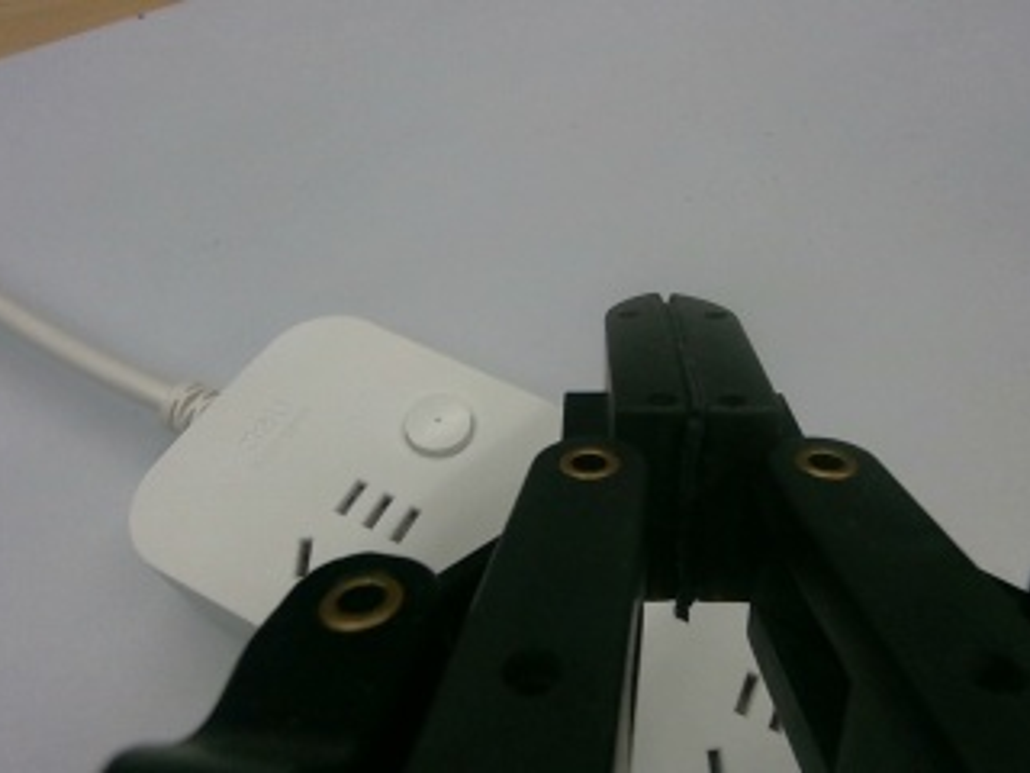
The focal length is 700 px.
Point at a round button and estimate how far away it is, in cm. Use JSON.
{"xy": [436, 426], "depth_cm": 14.9}
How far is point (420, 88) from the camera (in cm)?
27.2
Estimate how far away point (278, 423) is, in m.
0.15
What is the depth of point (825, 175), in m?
0.26
